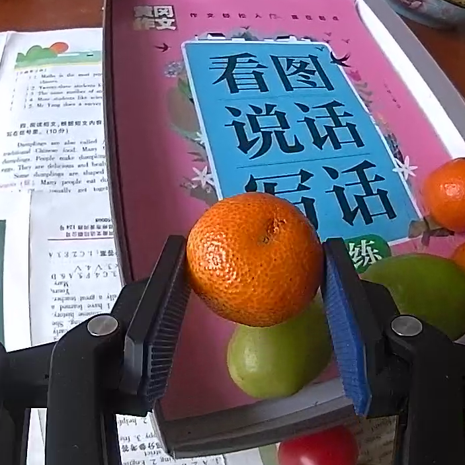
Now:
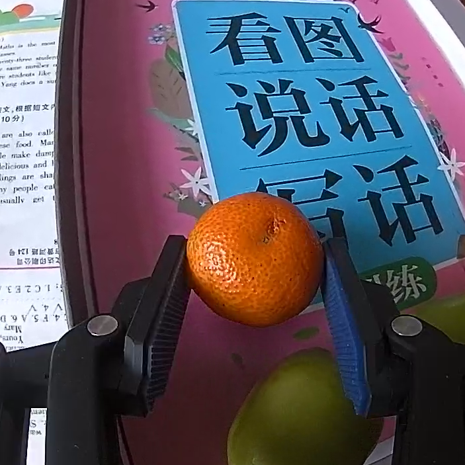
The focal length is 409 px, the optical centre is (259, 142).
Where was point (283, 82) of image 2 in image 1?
[268, 105]
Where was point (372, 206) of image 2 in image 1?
[337, 197]
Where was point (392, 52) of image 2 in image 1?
[358, 81]
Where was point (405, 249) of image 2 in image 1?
[364, 229]
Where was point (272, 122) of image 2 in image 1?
[260, 134]
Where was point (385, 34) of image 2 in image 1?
[353, 67]
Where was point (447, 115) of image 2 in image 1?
[403, 129]
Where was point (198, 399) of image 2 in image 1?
[205, 331]
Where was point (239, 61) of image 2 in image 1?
[234, 90]
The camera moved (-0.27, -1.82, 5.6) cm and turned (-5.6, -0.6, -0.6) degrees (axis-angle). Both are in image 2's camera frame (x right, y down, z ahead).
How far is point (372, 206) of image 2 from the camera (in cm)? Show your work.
In image 1: (337, 197)
Lens distortion: small
With the camera's turn undone = (337, 197) rotated by (5.6, 0.6, 0.6) degrees = (340, 158)
Disparity in y = 158 - 206 = -48 px
Pixels from centre = 158 - 142 = 16 px
Depth = (focal length · move down - pixels from centre · move ahead) / disparity = (409 · (-1.82) - 16 · 5.6) / (-48) = (-744.38 - 89.6) / (-48) = -833.98 / (-48) = 17.4 cm
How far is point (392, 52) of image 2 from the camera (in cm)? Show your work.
In image 1: (358, 81)
Lens distortion: too large to triangulate
Estimated depth ≈ 22.9 cm
